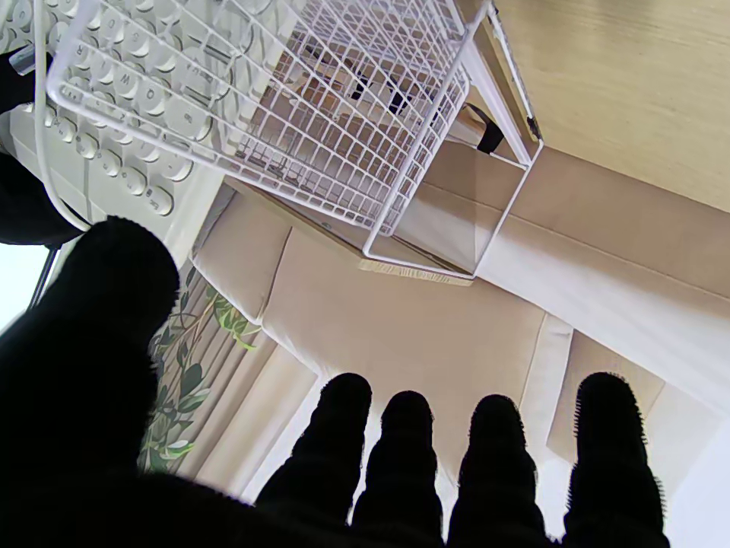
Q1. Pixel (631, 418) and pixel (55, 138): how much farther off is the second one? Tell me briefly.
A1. Estimated 10.3cm.

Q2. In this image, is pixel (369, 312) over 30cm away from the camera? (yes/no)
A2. yes

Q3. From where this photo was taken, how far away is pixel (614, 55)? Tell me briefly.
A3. 24.8cm or so.

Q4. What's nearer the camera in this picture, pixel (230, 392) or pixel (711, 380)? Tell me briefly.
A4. pixel (711, 380)

